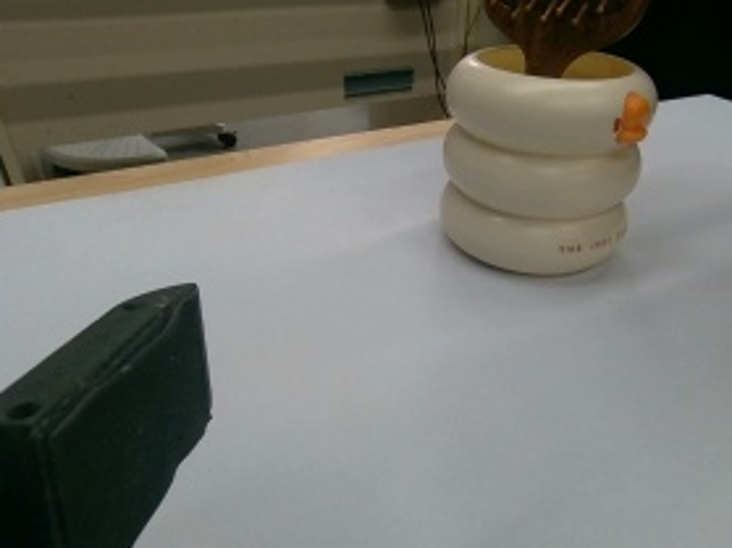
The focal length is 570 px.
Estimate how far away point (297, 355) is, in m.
0.238
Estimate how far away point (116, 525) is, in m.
0.065
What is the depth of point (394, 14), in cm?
147.7
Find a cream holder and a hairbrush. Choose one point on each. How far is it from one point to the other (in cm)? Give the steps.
Cream holder: pixel (541, 153), depth ≈ 26.0 cm
Hairbrush: pixel (565, 1), depth ≈ 25.8 cm
Difference in the image plane ≈ 7.0 cm
Depth difference = 26.0 - 25.8 = 0.2 cm
Distance = √(difference in the image plane² + depth difference²) = √(7.0² + 0.2²) = 7.0 cm
